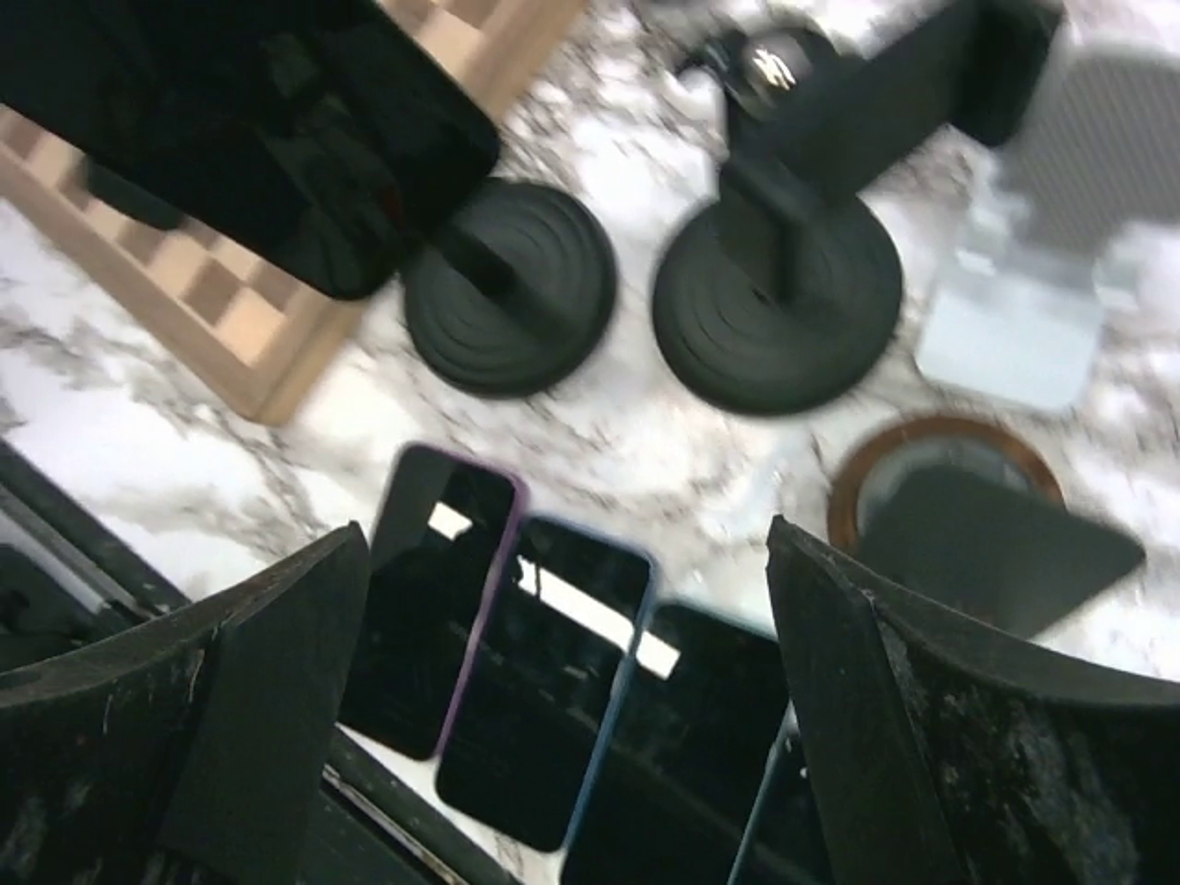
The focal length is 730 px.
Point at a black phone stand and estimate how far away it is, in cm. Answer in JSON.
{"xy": [513, 290], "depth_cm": 35.4}
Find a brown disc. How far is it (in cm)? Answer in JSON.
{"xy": [952, 432], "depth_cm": 30.5}
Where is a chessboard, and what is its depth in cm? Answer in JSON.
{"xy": [255, 332], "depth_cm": 37.7}
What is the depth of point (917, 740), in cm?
7.7
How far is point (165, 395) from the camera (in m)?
0.42
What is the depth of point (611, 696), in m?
0.33
